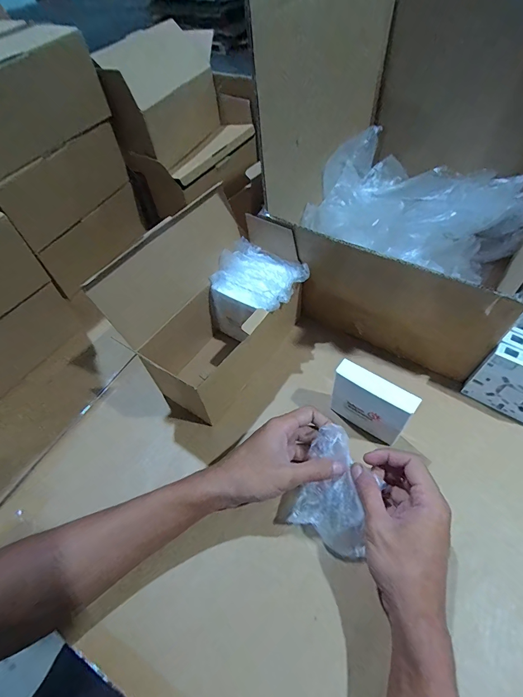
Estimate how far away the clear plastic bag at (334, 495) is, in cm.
34.2
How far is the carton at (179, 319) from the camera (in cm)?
41.8
